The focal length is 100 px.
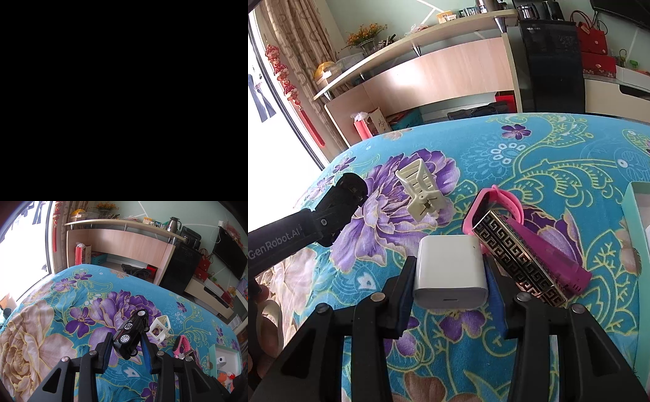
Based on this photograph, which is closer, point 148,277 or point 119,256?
point 148,277

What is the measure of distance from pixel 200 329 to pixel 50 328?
0.409 metres

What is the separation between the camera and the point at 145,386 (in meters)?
0.122

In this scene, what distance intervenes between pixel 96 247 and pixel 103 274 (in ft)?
4.159

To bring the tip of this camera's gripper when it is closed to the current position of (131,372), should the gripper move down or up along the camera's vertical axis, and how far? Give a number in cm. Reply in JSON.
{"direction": "down", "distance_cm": 7.3}

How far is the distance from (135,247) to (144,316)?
1.278 m

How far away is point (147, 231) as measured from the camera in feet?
3.240

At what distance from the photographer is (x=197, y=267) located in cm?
96.0

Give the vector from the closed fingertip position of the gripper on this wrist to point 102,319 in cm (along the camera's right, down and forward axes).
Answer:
(-5.0, -1.4, 6.8)

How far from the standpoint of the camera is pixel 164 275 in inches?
42.78

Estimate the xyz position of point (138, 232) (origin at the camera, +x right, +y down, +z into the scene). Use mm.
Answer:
(184, -1149, 1054)

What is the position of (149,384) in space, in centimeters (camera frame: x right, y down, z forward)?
(4.2, 13.0, 12.5)

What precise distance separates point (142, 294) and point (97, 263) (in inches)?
49.79

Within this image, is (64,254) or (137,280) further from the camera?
(64,254)

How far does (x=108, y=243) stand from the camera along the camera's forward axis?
1.121 metres

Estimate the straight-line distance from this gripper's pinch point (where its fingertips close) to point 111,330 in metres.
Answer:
0.065

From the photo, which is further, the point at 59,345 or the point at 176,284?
the point at 176,284

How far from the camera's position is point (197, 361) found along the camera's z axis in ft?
0.549

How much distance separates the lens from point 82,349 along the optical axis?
0.484 ft

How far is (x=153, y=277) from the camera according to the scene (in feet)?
4.111

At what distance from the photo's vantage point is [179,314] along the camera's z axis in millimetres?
262

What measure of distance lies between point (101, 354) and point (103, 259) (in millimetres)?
1595

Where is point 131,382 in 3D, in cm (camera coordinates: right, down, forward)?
(1.0, 12.0, 12.5)

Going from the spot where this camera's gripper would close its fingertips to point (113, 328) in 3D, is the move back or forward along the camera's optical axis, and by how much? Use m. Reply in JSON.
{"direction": "forward", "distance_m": 0.062}

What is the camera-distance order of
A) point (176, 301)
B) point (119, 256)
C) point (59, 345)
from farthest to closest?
point (119, 256)
point (176, 301)
point (59, 345)

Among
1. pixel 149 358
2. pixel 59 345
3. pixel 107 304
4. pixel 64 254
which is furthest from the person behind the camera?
pixel 64 254

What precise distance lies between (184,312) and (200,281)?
1211 millimetres
